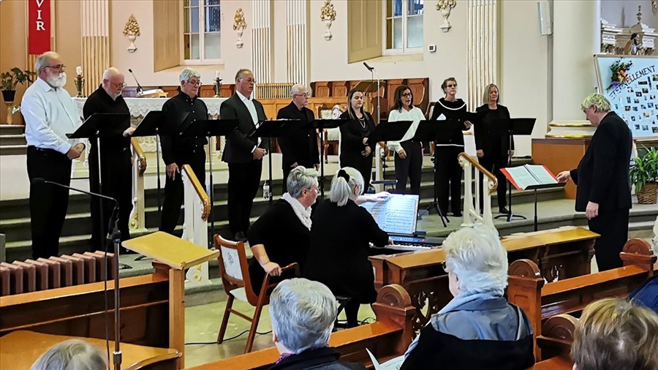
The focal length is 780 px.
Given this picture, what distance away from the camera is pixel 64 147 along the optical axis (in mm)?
5543

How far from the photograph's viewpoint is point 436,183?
836 centimetres

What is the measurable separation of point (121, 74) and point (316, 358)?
435 centimetres

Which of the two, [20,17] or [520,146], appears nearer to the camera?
[520,146]

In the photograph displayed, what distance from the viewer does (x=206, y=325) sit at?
5.38 meters

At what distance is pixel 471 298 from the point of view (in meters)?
2.59

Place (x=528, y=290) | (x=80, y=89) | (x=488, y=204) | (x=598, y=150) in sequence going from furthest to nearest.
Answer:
1. (x=80, y=89)
2. (x=488, y=204)
3. (x=598, y=150)
4. (x=528, y=290)

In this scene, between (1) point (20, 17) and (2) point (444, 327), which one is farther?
(1) point (20, 17)

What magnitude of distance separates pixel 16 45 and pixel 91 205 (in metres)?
8.96

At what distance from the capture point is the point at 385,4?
45.4 ft

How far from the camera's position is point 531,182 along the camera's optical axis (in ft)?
23.8

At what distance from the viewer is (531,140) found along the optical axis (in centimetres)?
1090

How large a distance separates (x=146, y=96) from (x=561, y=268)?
666 cm

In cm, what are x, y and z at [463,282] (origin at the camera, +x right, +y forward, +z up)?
(46, 265, -33)

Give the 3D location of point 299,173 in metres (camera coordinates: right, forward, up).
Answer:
(-0.18, 4.71, 0.07)

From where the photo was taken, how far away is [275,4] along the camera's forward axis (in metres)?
14.1

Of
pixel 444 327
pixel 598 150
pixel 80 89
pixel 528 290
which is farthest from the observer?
pixel 80 89

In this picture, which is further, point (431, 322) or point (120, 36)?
point (120, 36)

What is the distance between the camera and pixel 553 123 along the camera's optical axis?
34.6 ft

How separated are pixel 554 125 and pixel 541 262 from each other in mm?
6038

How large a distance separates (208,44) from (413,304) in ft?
40.6

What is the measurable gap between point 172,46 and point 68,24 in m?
1.99

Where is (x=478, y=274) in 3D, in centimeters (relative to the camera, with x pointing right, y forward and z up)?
(50, 263, -30)
